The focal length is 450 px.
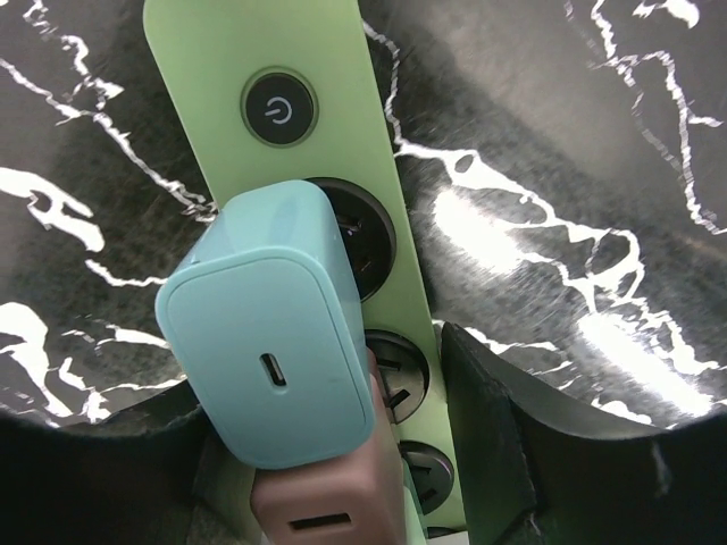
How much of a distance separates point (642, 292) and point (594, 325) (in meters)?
0.020

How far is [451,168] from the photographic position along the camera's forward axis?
13.8 cm

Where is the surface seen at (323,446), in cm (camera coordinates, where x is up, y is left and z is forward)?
(-3.1, 0.8, 8.1)

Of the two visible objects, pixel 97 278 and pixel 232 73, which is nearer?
pixel 232 73

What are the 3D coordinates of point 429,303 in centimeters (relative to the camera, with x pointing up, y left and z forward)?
(-0.9, -2.2, 15.7)

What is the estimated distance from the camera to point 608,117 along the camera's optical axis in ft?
0.438

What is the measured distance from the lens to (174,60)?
0.297ft

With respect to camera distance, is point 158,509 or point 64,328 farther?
point 64,328

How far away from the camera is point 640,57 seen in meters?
0.127

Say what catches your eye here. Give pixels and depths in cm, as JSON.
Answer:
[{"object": "socket", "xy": [364, 126], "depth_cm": 9.9}, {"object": "pink plug", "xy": [331, 500], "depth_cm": 8.4}, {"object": "teal plug", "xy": [274, 329], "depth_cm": 7.1}]

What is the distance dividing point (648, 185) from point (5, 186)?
7.90 inches

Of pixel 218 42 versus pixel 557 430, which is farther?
pixel 218 42

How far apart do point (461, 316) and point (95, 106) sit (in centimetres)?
13.2

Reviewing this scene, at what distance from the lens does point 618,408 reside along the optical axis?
18.3 centimetres

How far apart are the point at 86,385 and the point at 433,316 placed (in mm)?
131

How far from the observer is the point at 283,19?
0.287ft

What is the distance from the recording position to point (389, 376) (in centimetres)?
13.2

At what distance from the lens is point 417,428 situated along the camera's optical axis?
0.476 ft
